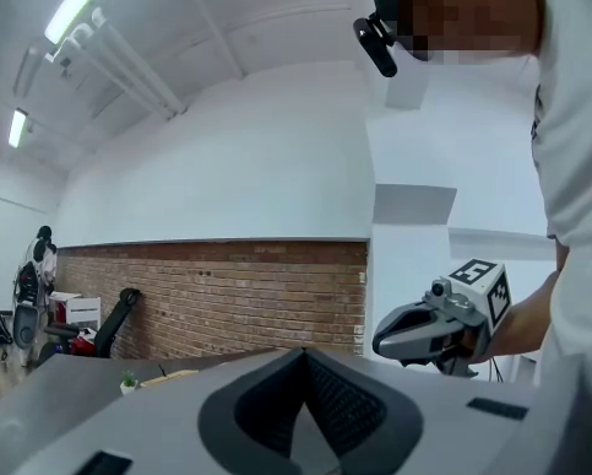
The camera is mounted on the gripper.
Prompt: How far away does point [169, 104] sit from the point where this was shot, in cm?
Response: Roughly 148.3cm.

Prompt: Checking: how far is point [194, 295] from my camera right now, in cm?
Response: Roughly 122.4cm.

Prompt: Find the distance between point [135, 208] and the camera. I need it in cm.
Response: Roughly 142.0cm.

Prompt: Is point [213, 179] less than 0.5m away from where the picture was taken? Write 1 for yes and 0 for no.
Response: 0

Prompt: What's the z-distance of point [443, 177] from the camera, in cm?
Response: Roughly 71.6cm.

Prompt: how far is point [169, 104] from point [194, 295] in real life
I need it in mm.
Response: Roughly 1867mm.

